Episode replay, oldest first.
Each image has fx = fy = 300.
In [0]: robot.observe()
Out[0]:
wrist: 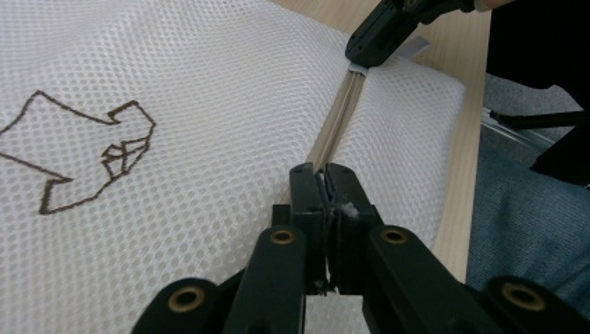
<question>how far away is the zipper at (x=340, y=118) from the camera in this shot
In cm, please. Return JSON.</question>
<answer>{"value_cm": 18.4}</answer>
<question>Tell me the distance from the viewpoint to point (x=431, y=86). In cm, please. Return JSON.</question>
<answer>{"value_cm": 20.1}</answer>
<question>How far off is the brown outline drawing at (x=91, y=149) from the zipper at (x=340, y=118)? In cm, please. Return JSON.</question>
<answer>{"value_cm": 13.3}</answer>
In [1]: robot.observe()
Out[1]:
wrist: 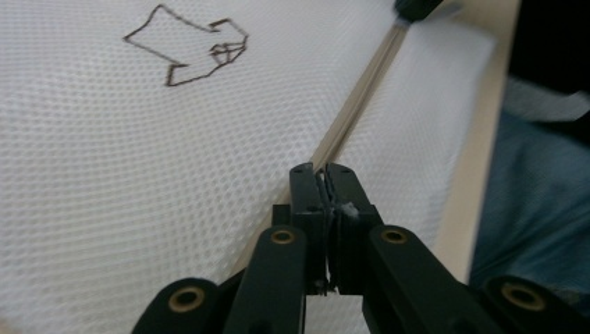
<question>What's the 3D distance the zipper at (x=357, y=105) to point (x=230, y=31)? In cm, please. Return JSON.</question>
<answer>{"value_cm": 9.7}</answer>
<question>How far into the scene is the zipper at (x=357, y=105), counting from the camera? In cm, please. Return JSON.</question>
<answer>{"value_cm": 19.2}</answer>
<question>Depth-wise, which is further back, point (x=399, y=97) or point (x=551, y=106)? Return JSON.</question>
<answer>{"value": "point (x=551, y=106)"}</answer>
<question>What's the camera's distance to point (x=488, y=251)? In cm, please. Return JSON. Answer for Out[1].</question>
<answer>{"value_cm": 25.9}</answer>
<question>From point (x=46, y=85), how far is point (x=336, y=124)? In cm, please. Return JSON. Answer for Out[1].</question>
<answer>{"value_cm": 15.4}</answer>
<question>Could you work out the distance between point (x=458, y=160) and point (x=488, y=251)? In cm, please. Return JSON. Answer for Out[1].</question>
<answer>{"value_cm": 12.0}</answer>
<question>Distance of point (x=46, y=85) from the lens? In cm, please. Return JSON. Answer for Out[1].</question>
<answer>{"value_cm": 15.2}</answer>
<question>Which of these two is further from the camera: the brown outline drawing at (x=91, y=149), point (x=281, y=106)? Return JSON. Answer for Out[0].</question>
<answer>{"value": "point (x=281, y=106)"}</answer>
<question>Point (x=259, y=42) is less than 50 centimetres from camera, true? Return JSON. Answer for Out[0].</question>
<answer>{"value": true}</answer>
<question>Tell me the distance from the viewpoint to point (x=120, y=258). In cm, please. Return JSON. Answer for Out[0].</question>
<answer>{"value_cm": 12.3}</answer>
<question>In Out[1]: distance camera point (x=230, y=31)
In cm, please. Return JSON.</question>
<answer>{"value_cm": 19.9}</answer>
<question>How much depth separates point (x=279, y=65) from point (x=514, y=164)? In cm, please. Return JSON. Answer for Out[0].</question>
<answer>{"value_cm": 6.9}</answer>
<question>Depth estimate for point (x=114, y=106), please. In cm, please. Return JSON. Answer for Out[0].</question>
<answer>{"value_cm": 15.5}</answer>
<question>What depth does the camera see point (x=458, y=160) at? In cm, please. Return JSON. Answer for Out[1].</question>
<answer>{"value_cm": 19.2}</answer>
